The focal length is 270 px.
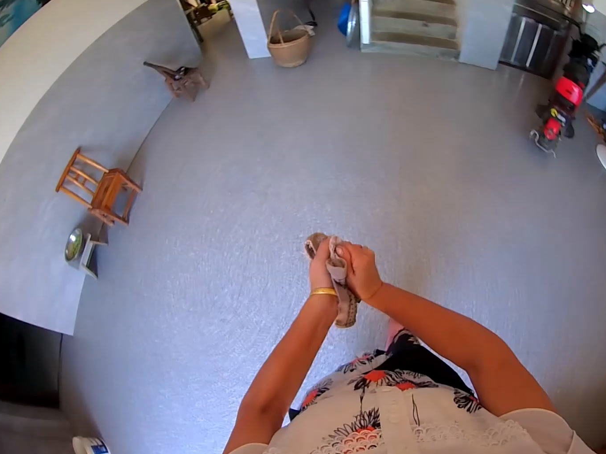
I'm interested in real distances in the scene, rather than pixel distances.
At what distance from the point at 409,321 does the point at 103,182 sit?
1.953 m

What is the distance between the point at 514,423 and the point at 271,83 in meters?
2.376

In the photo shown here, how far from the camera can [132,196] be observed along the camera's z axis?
66.36 inches

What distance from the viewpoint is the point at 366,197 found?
1435 mm

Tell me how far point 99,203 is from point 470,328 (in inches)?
76.76

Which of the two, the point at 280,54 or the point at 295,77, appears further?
the point at 295,77

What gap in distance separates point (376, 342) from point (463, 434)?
994mm

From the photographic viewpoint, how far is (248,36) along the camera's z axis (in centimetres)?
191.1

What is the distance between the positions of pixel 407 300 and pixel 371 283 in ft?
0.209

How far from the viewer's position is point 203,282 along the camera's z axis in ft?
4.574

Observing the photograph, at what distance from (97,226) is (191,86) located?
1393 millimetres

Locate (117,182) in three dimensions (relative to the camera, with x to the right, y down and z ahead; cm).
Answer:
(-128.1, -30.6, 152.6)

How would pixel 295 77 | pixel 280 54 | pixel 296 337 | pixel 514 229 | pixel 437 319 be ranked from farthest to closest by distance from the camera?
1. pixel 295 77
2. pixel 280 54
3. pixel 514 229
4. pixel 296 337
5. pixel 437 319

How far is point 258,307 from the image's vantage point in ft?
4.182

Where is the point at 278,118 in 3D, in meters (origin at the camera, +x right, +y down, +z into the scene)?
(-0.191, -0.789, 1.871)

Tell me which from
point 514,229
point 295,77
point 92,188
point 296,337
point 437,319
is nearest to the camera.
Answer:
point 437,319

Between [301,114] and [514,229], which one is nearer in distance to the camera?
[514,229]

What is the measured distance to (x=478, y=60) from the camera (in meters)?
1.567

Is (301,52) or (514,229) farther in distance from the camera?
(301,52)

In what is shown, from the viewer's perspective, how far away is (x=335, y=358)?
109.4 centimetres

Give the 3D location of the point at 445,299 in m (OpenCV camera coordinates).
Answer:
(0.666, 0.346, 1.124)

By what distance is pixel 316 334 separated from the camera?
380 millimetres

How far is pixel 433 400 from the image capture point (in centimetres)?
23.9
